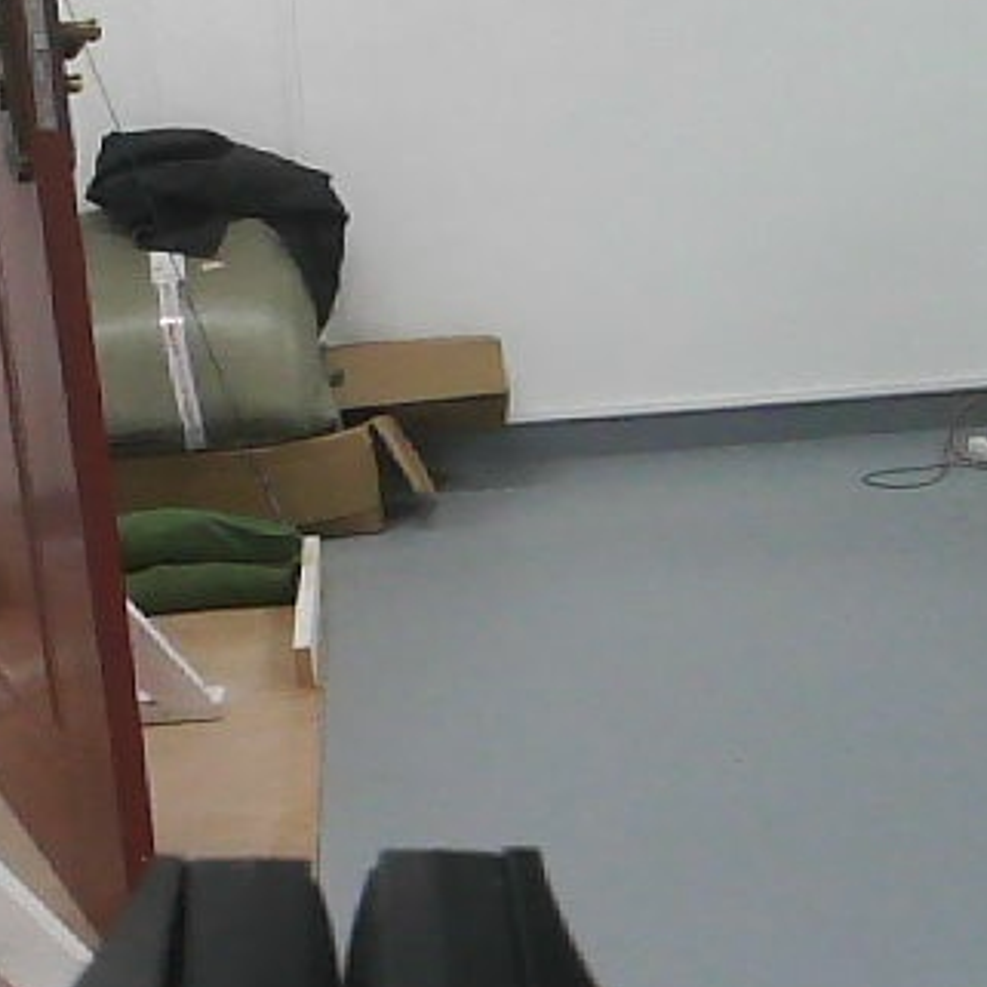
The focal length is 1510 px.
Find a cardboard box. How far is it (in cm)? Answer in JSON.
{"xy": [422, 379], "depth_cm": 370.2}
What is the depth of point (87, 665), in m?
1.698
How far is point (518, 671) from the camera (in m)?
2.675
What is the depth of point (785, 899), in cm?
189.2
